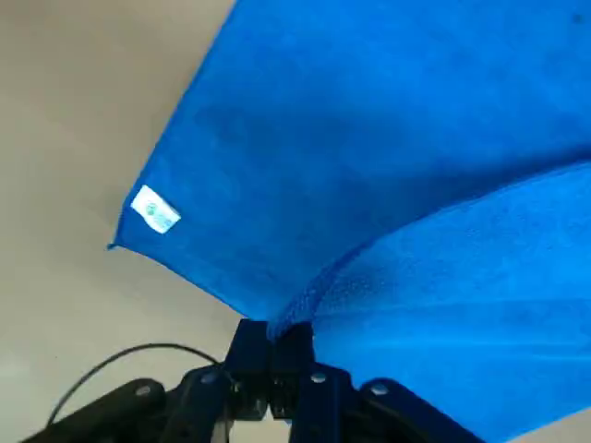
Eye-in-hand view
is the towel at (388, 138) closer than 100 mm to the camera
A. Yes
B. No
B
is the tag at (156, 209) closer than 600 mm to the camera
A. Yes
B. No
A
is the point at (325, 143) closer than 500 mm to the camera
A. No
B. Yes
B
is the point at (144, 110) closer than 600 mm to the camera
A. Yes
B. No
A
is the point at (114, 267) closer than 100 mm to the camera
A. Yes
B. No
B
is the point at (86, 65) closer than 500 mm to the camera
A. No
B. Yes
B
